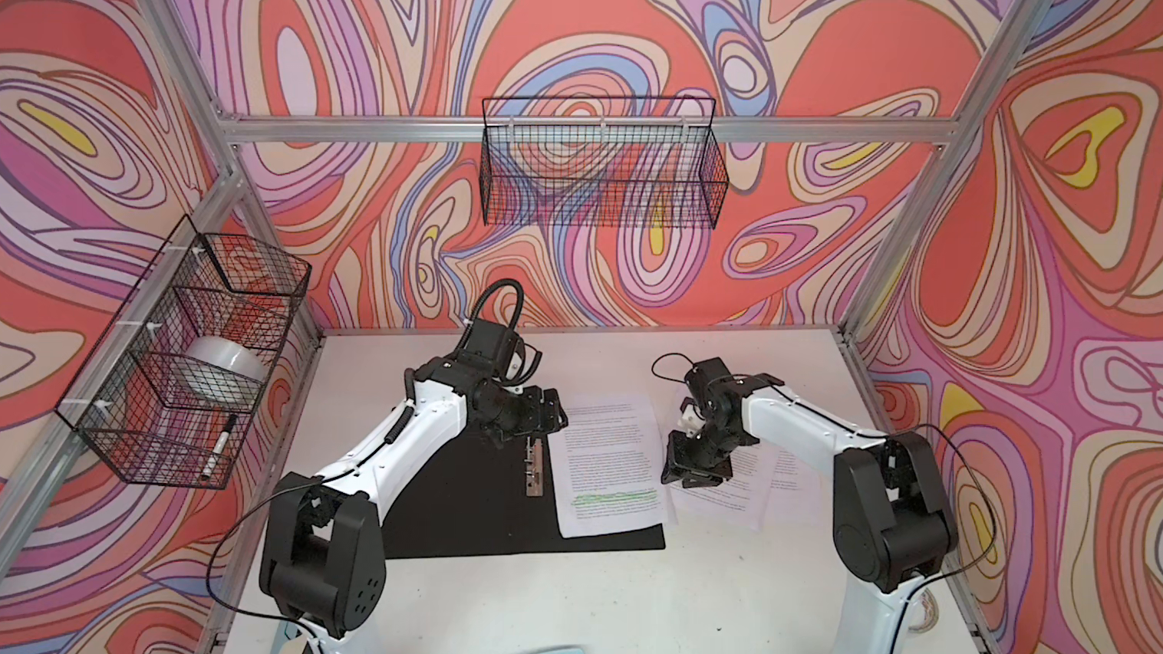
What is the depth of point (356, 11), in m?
0.816
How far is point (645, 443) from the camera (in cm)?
104.8
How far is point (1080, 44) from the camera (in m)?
0.732
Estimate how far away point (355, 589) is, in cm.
48.2
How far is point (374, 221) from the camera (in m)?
1.077
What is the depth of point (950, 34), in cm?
84.3
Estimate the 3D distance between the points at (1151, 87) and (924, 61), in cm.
29.8
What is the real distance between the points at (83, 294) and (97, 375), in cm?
10.1
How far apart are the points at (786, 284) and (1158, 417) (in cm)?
66.1
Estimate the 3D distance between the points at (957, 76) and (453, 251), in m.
0.893
